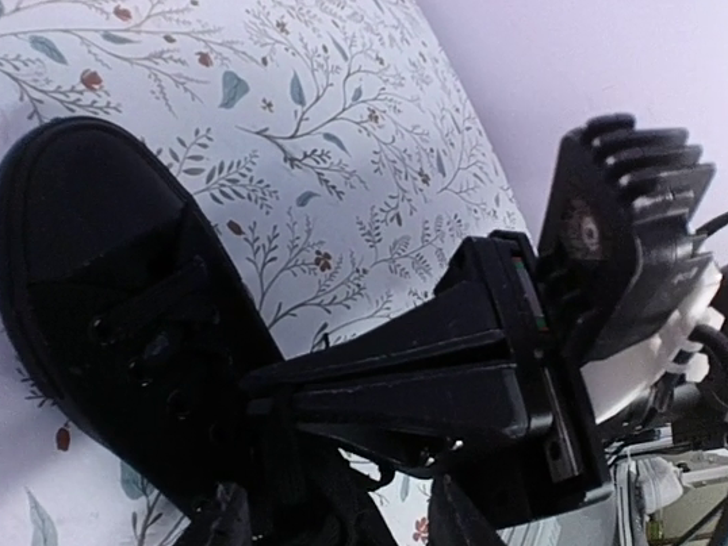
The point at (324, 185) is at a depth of 28.8 cm.
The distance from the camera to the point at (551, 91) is 58.6 cm.
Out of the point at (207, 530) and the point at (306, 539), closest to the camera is the point at (207, 530).
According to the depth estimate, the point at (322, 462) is 13.7 cm from the camera.
